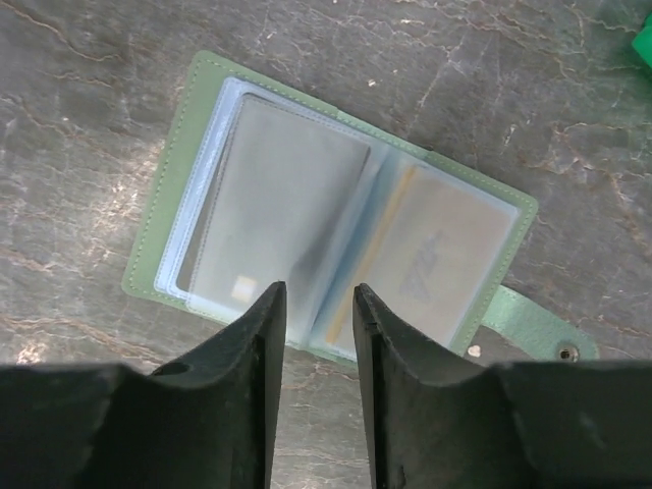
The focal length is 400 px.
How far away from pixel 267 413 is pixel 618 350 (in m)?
0.201

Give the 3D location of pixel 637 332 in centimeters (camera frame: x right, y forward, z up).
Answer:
(16.3, 20.6, -4.5)

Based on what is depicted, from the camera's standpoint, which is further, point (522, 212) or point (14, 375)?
point (522, 212)

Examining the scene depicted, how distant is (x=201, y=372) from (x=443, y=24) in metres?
0.161

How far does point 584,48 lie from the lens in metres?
0.170

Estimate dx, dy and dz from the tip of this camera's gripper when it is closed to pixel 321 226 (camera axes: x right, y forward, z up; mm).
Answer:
(1, 24, 26)

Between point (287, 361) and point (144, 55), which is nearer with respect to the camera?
point (144, 55)

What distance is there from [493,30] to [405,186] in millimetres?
74

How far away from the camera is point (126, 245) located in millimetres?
170

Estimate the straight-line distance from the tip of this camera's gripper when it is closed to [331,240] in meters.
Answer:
0.033

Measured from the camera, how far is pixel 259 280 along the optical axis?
0.577 ft

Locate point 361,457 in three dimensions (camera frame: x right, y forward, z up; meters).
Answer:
(0.019, 0.206, -0.110)

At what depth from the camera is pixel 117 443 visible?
1.38 inches

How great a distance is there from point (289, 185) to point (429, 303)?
0.275ft

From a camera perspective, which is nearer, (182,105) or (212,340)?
(212,340)

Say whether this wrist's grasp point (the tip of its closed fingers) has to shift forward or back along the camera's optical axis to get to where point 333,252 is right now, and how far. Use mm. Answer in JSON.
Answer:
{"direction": "forward", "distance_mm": 27}

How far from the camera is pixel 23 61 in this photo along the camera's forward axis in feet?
0.493

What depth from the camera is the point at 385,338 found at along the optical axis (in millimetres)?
92

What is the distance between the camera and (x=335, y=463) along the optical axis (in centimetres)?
20.6

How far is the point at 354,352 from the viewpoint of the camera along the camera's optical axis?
19.1 cm

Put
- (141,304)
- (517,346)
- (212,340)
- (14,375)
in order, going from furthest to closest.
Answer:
(517,346), (141,304), (212,340), (14,375)

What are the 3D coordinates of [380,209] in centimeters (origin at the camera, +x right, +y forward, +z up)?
(2.5, 17.5, 1.6)

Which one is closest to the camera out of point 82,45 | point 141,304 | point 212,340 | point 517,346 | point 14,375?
point 14,375

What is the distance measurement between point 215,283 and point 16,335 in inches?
3.59

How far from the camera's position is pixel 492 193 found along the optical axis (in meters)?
0.175

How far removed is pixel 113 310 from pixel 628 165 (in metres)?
0.244

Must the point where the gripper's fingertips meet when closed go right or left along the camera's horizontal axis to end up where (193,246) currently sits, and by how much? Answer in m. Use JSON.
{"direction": "left", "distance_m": 0.054}
